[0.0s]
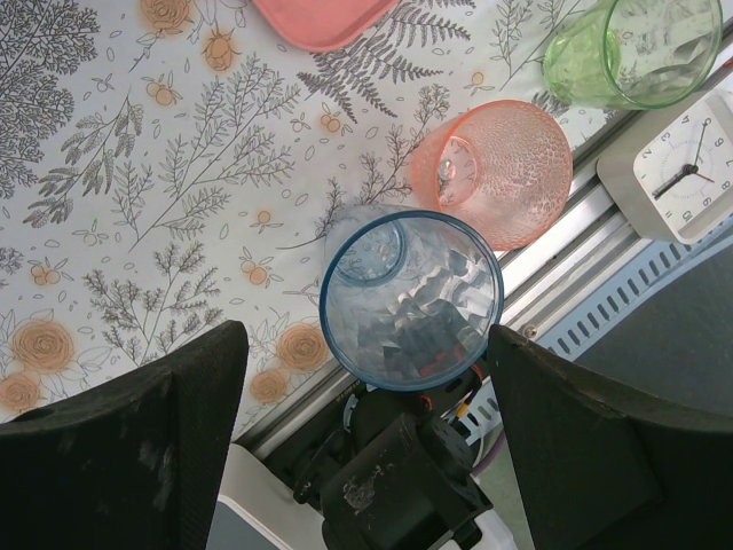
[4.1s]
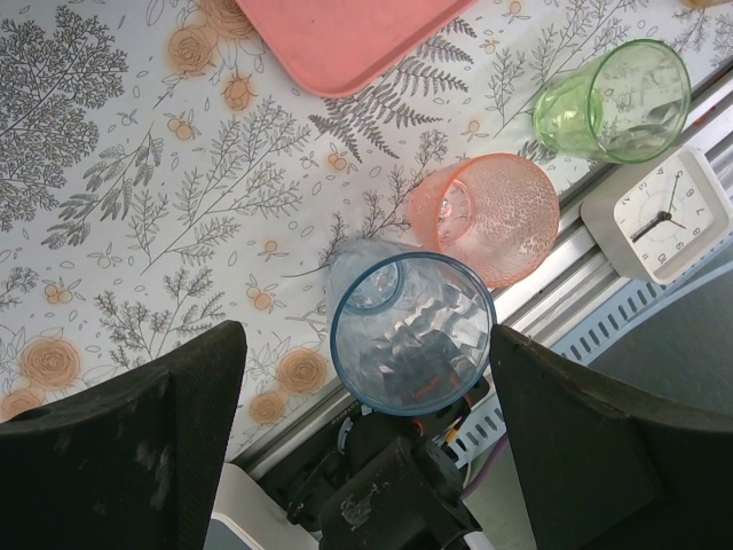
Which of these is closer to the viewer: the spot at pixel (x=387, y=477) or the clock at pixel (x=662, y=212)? spot at pixel (x=387, y=477)
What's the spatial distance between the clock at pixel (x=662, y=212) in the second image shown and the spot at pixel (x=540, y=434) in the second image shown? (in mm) 325
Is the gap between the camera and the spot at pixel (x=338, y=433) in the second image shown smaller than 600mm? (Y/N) Y
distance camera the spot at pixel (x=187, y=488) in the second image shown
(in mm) 102
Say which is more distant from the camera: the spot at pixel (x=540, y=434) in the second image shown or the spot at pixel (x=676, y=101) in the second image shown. spot at pixel (x=676, y=101) in the second image shown
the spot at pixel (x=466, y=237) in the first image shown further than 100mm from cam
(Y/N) Y
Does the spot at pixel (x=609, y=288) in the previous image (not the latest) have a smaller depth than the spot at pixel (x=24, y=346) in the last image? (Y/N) N
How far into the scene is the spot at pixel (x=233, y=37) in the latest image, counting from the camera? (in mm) 298
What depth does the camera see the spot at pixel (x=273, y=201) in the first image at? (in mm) 311
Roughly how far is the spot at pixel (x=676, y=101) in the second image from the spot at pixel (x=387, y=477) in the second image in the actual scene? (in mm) 298
